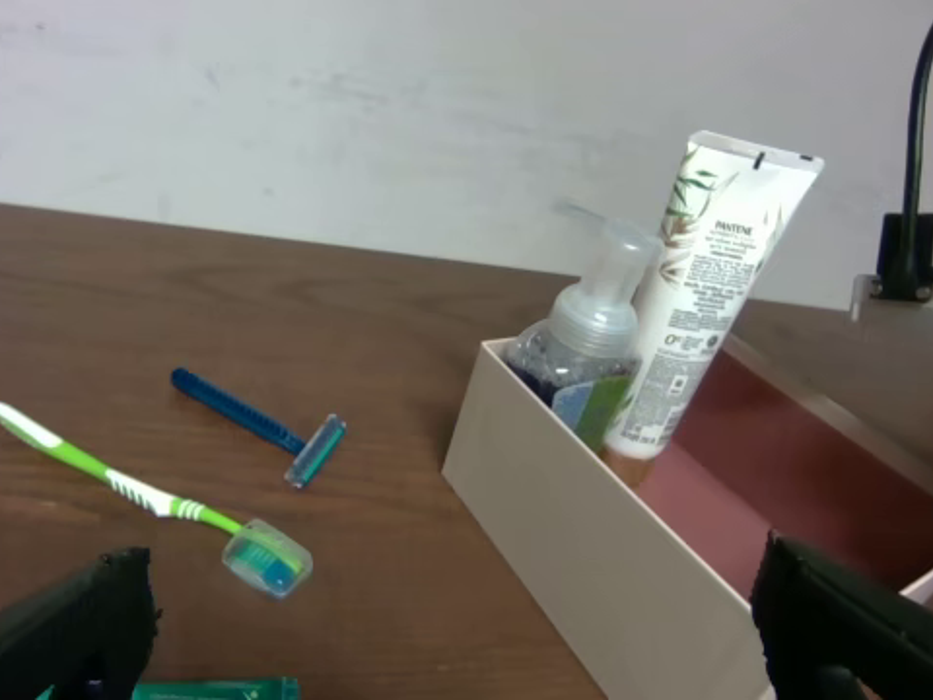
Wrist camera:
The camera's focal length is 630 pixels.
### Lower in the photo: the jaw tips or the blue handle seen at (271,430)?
the jaw tips

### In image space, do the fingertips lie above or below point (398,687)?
above

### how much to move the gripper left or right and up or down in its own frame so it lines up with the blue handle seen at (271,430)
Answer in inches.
3.9 in left and 5.1 in down

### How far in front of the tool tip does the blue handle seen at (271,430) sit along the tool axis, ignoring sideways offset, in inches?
9.3 in

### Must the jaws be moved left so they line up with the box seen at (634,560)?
no

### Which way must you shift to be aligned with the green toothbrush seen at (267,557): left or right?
left

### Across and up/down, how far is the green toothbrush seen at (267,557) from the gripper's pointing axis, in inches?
3.1 in left and 5.5 in down

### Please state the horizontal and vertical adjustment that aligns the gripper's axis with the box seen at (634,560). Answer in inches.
3.1 in right and 4.6 in down

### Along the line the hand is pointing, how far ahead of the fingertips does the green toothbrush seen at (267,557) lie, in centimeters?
14.7 cm

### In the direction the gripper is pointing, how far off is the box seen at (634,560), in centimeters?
12.2 cm

